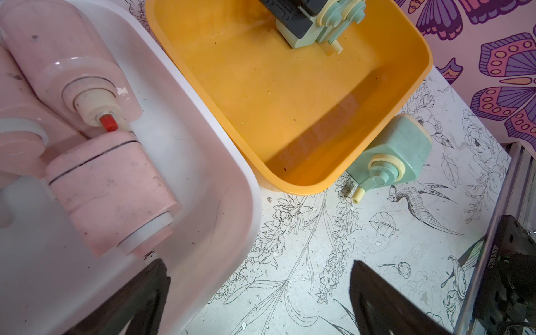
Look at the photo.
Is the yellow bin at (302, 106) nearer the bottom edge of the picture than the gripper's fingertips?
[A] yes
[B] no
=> B
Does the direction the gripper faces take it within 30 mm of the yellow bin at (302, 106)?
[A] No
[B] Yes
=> A
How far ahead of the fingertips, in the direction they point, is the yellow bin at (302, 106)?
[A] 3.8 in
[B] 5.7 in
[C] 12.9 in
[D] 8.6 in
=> D
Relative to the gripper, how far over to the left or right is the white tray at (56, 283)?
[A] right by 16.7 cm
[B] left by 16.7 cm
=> B
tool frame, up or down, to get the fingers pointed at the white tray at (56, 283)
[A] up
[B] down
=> B
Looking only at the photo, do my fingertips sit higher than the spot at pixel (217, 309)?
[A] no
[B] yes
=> B
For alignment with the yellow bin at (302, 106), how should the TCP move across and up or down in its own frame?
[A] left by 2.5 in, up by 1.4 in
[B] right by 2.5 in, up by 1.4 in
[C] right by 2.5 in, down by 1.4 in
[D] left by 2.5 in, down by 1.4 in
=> B
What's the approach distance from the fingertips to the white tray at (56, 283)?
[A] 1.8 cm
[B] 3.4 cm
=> B
